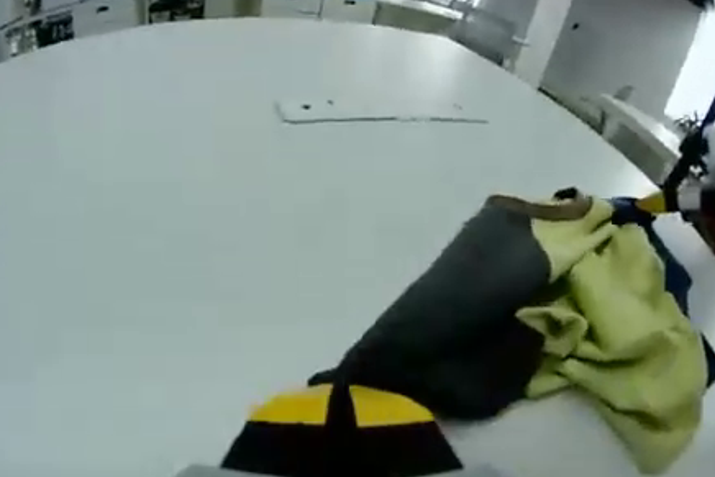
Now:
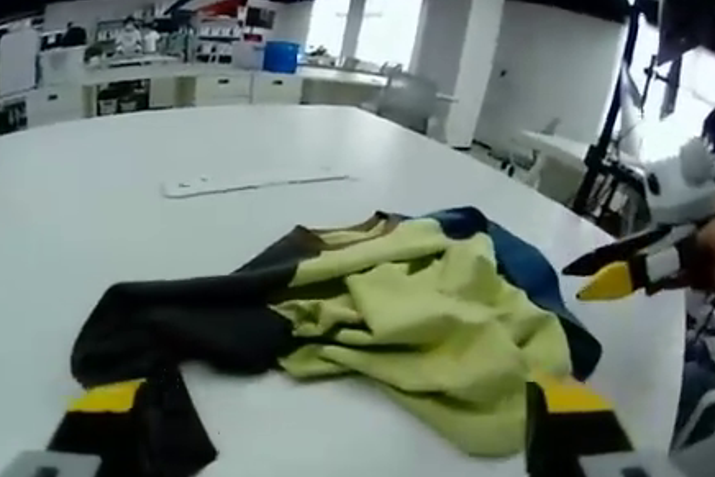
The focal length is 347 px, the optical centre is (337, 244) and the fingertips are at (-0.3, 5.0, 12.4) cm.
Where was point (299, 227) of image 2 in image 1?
[496, 197]
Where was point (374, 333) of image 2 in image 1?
[608, 349]
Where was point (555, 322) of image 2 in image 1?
[702, 339]
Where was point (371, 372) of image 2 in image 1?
[591, 388]
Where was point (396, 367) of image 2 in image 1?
[613, 384]
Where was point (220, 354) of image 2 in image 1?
[483, 372]
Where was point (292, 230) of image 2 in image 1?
[488, 199]
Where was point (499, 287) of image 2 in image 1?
[661, 292]
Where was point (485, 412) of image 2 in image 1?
[665, 430]
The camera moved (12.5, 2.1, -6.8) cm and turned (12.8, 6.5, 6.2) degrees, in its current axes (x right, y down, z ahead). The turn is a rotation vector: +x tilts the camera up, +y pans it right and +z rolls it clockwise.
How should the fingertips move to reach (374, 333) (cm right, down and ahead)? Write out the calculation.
Same point in image 1: (608, 349)
Lens distortion: too large to triangulate
Depth by eye ≈ 21.8 cm
Right of the camera = (x - centre x) × depth / focal length = (374 - 337) × 21.8 / 347 = 2.3 cm
Down from the camera = (y - centre y) × depth / focal length = (333 - 244) × 21.8 / 347 = 5.6 cm
From the fingertips = (right, down, depth) - fingertips = (2.3, 5.6, 21.8) - (-0.3, 5.0, 12.4) = (2.6, 0.6, 9.4) cm
Would the fingertips close on that exact spot? no
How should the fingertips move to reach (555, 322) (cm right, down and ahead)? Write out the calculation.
Same point in image 1: (702, 339)
Lens distortion: too large to triangulate
Depth by eye ≈ 24.9 cm
Right of the camera ≈ 18.7 cm
Down from the camera ≈ 6.6 cm
From the fingertips = (right, down, depth) - fingertips = (18.7, 6.6, 24.9) - (-0.3, 5.0, 12.4) = (19.0, 1.6, 12.5) cm
Would the fingertips close on that exact spot? no
